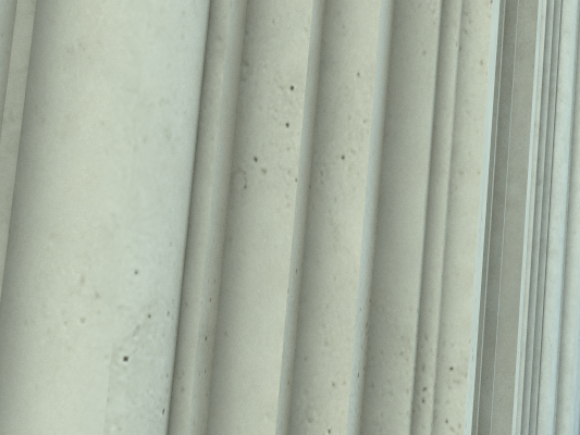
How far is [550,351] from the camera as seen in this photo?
431 cm

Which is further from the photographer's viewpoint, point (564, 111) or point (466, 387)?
point (564, 111)

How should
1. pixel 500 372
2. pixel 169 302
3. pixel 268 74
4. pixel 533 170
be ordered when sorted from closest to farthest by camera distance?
pixel 169 302 → pixel 268 74 → pixel 500 372 → pixel 533 170

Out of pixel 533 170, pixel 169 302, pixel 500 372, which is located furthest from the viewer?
pixel 533 170

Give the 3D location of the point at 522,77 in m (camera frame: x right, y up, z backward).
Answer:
(0.29, 0.17, -1.18)

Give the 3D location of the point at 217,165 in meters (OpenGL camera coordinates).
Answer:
(-0.05, 0.04, -0.70)

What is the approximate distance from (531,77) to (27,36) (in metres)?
0.70

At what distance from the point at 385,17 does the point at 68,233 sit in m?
0.30

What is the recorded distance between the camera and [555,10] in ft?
14.6

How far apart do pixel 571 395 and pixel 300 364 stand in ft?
12.9

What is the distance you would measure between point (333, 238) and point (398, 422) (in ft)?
0.49

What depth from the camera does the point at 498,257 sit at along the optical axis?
1.15m

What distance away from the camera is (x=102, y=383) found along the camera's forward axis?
0.64 meters

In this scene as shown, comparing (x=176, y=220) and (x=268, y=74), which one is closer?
(x=176, y=220)

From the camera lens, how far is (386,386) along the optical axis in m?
0.74

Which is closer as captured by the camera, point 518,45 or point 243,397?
point 243,397

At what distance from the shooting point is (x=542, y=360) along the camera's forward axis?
430 centimetres

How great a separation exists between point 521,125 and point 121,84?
0.65 metres

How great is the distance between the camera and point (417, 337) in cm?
75

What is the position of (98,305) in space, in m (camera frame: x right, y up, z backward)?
(-0.13, -0.06, -0.65)

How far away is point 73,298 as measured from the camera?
64 centimetres

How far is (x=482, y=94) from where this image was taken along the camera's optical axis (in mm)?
778

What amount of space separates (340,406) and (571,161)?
4000mm
